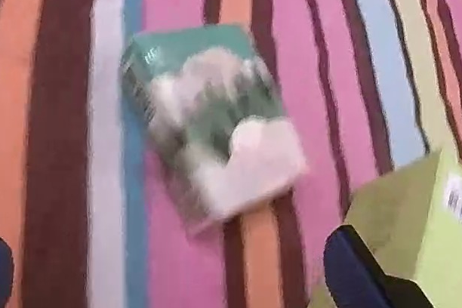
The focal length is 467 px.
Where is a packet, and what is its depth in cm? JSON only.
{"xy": [212, 124], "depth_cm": 15.9}
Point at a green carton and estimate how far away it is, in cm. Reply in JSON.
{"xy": [417, 259], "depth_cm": 13.5}
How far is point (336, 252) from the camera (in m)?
0.103
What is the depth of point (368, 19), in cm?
25.7
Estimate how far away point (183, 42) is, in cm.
17.5
